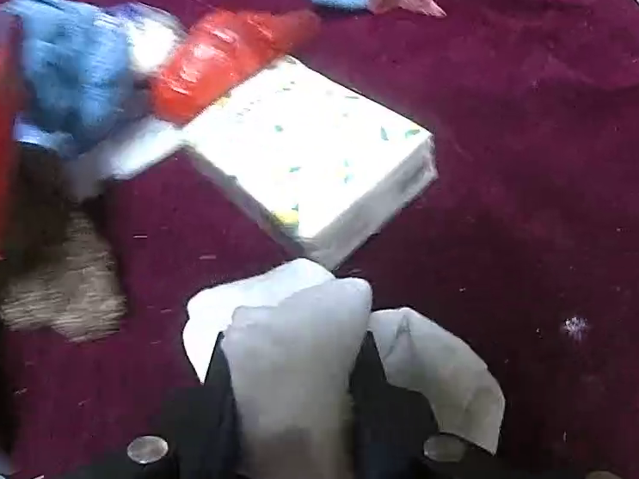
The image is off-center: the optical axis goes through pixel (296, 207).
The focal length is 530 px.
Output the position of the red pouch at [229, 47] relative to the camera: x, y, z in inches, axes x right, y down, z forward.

(-1.0, -2.3, 7.4)

